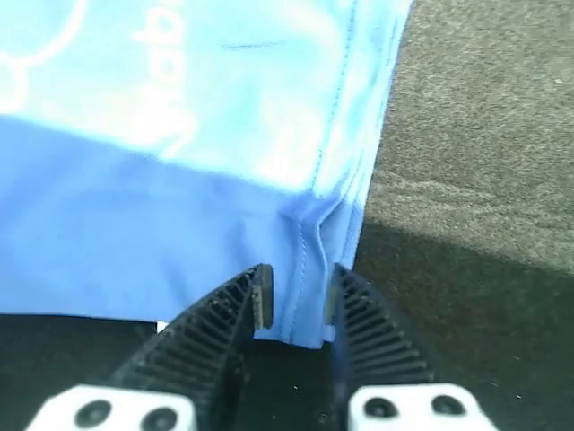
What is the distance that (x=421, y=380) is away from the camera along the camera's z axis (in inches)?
3.41

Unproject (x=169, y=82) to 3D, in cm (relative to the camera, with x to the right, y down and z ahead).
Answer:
(-5.4, -5.7, 17.3)

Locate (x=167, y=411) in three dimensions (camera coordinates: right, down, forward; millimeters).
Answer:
(-24, 36, 74)

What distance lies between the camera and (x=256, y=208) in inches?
6.86

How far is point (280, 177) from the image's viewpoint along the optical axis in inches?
6.83

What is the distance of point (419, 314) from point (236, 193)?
0.113 metres

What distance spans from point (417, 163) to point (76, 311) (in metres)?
0.166

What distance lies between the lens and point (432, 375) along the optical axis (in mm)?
88

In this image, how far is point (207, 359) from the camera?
0.092 meters

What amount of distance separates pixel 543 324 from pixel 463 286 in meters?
0.047

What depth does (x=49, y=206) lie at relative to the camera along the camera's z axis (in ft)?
0.564

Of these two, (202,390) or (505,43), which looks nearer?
(202,390)

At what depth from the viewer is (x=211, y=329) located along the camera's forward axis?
4.03 inches

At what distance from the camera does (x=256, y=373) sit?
0.726 ft

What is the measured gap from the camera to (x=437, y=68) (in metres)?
0.178

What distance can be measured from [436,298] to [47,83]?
0.670ft

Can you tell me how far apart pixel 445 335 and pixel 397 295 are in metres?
0.034

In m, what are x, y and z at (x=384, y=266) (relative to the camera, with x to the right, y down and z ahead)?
(0.044, 0.025, 0.203)

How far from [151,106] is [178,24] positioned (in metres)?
0.036

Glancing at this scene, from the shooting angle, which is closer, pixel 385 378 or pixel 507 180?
pixel 385 378
